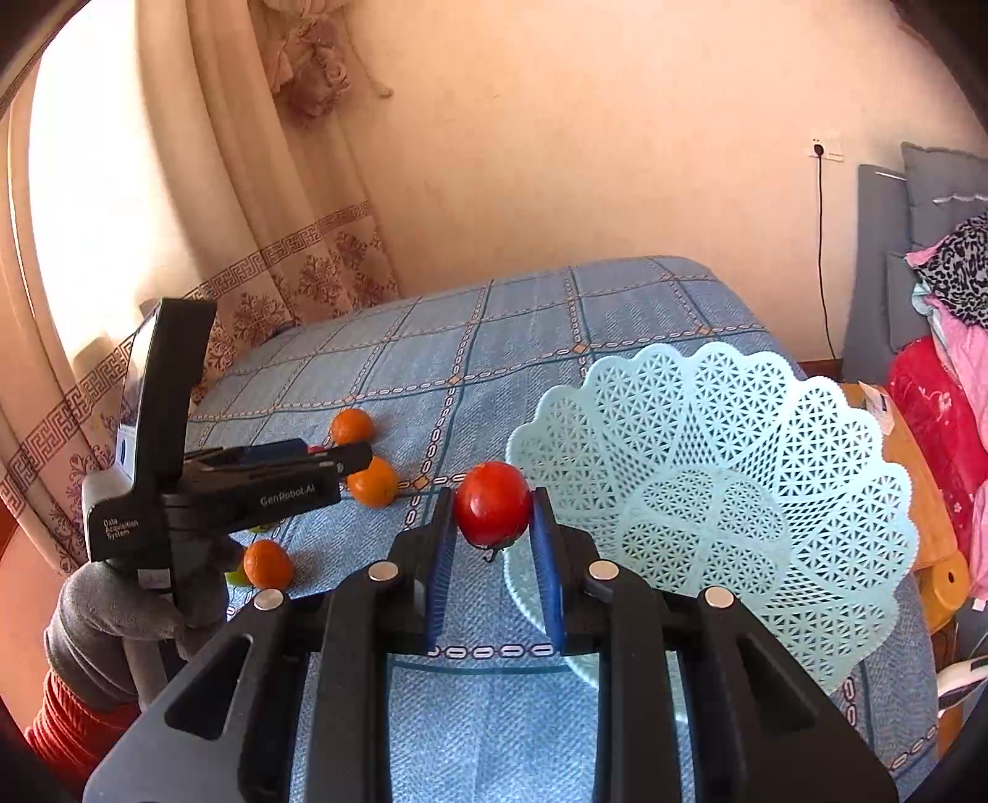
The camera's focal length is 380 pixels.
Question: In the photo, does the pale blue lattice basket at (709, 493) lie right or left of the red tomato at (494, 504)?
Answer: right

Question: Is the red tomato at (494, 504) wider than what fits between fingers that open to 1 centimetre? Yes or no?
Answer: yes

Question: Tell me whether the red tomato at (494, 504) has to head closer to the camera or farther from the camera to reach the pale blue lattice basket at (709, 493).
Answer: farther

